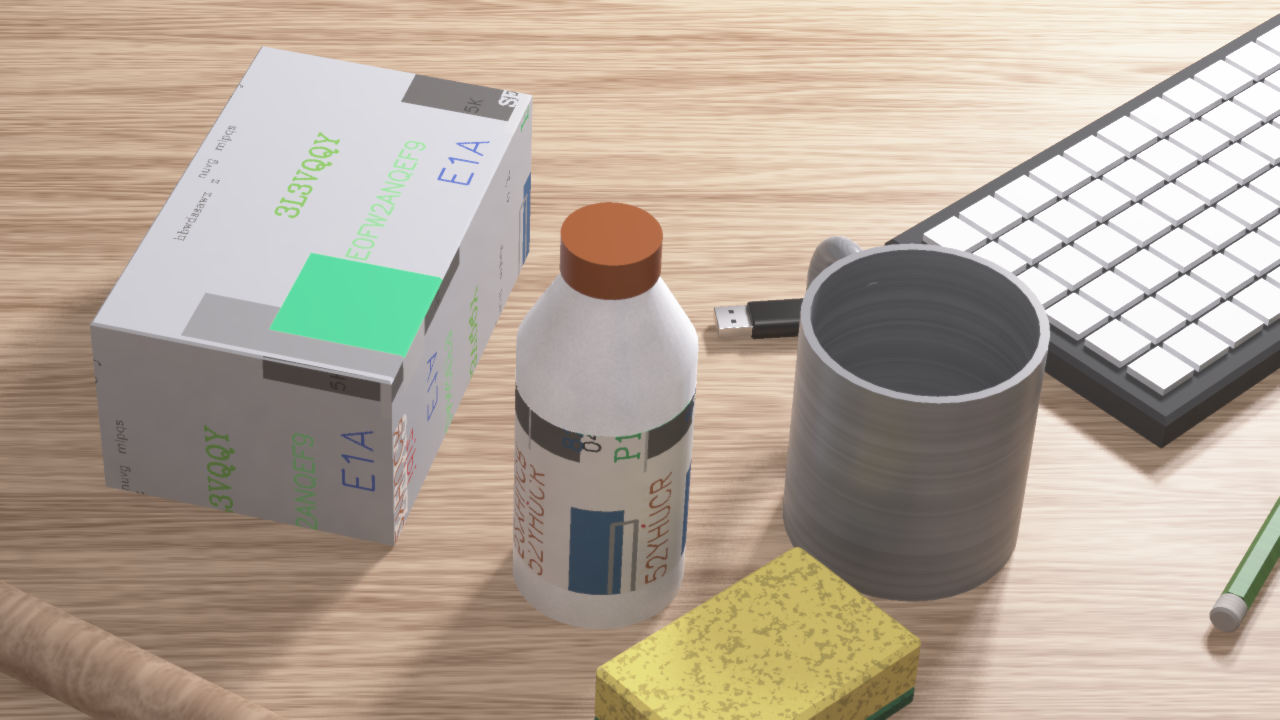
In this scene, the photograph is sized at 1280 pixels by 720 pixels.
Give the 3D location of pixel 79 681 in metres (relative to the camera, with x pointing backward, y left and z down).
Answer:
(-0.928, 0.167, 0.096)

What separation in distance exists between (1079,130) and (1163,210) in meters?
0.06

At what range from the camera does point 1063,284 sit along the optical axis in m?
1.10

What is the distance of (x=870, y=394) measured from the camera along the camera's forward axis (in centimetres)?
94.6

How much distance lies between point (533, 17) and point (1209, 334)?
0.32 metres

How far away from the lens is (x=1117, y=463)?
41.33 inches

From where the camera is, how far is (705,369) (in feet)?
3.54

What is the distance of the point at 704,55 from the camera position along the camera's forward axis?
1.22 m

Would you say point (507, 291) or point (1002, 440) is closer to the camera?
point (1002, 440)

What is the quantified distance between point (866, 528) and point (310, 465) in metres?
0.18

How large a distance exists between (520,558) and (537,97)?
0.27 meters

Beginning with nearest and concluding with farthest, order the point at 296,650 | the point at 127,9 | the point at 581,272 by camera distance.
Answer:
1. the point at 581,272
2. the point at 296,650
3. the point at 127,9

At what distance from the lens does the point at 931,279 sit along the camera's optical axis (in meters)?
1.00

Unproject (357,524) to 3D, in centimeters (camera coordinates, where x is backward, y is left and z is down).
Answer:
(-100.3, 9.1, 5.3)

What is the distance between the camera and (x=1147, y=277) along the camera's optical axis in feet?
3.61

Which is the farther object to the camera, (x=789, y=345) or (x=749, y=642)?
(x=789, y=345)

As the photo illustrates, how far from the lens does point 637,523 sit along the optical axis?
3.132 feet
